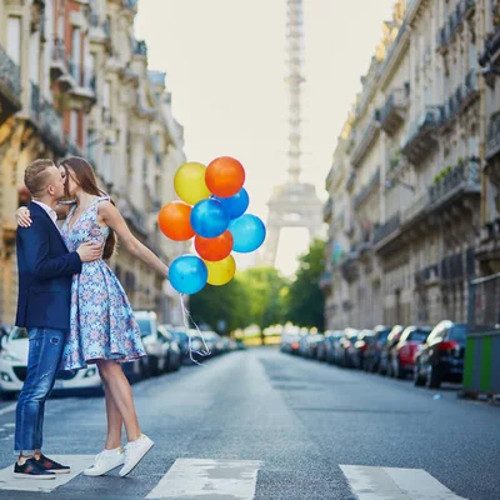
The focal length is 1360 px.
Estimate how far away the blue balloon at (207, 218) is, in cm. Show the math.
Edge pixels: (189, 218), (229, 219)
True size ~ 27.6 cm
Size in the image = sqrt((229 - 189)**2 + (219 - 218)**2) = 40 px
Depth = focal length * true size / size in the image = 1360 * 27.6 / 40 = 938.4 cm
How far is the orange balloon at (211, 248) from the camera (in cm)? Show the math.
Edge pixels: (194, 245), (232, 245)
True size ~ 27.4 cm
Size in the image = 232 - 194 = 38 px
Depth = focal length * true size / size in the image = 1360 * 27.4 / 38 = 980.6 cm
